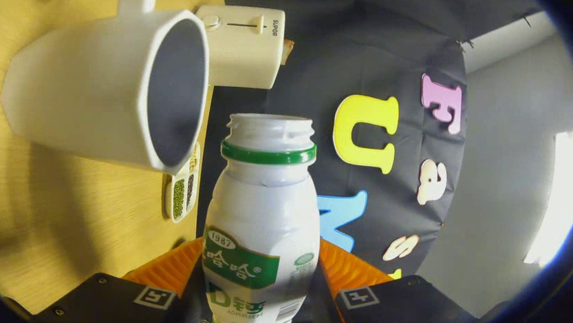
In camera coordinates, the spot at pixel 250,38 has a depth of 31.2 cm.
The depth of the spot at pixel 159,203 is 31.3 cm.
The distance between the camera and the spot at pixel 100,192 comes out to 16.3 cm.
